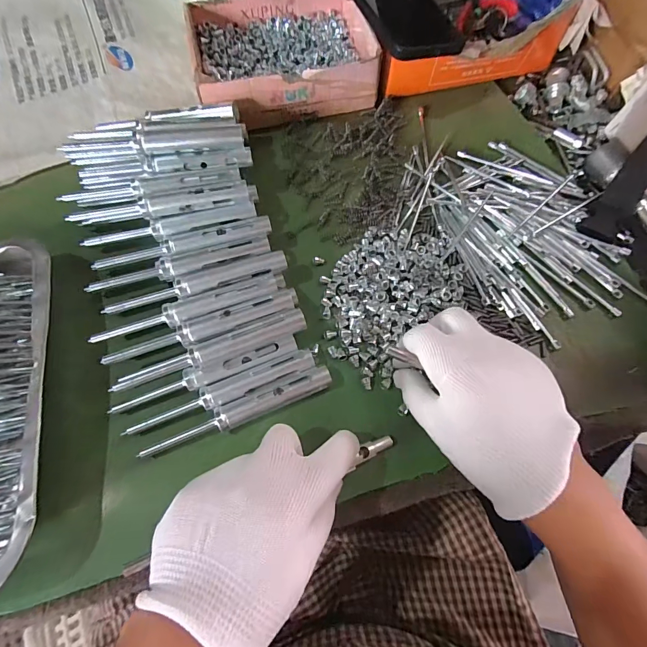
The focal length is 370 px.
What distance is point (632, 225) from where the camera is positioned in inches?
13.18

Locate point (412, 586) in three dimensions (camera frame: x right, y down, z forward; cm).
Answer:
(8.8, 25.9, 36.7)

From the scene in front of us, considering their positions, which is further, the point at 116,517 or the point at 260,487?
the point at 116,517

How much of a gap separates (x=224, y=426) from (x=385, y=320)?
0.488 feet

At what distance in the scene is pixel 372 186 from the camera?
1.157 feet

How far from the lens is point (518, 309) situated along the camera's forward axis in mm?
308

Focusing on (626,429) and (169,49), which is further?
(169,49)

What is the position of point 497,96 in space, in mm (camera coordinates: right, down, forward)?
(184, -241, 395)

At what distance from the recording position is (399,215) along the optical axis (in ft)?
1.134

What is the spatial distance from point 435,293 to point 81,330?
30.6 cm

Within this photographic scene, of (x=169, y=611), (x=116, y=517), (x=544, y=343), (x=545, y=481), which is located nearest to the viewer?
(x=169, y=611)

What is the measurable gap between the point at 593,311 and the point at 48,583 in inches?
17.65

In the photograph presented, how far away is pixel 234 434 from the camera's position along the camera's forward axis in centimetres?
27.9

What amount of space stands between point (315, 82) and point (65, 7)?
0.342 meters

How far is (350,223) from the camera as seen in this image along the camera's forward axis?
0.341m

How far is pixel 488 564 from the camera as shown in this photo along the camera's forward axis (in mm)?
366

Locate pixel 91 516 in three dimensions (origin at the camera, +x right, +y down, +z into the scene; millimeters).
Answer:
(-160, 134, 257)

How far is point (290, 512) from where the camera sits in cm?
19.6

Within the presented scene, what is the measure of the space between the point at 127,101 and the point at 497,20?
40.3cm

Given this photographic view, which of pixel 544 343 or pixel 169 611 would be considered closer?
pixel 169 611

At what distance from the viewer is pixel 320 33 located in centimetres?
40.5

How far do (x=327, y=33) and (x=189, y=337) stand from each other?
365mm

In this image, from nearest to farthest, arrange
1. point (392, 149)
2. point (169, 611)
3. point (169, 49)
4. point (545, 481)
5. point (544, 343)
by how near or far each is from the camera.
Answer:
point (169, 611)
point (545, 481)
point (544, 343)
point (392, 149)
point (169, 49)
